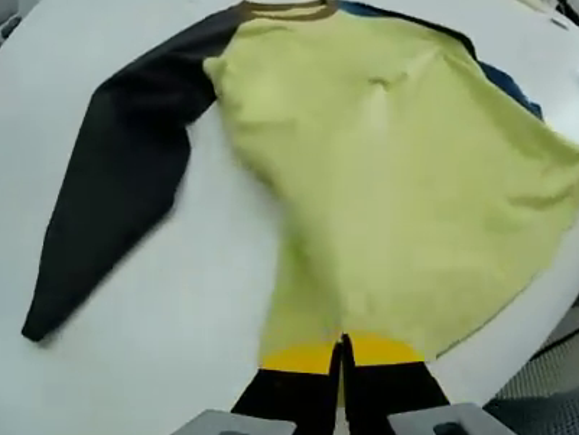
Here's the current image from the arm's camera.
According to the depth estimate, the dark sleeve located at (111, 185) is 7.5 in from the camera.
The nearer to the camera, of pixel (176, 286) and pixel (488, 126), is pixel (176, 286).
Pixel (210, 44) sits 10.8 in from the camera.
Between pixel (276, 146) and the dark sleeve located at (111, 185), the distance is 4.8 in.
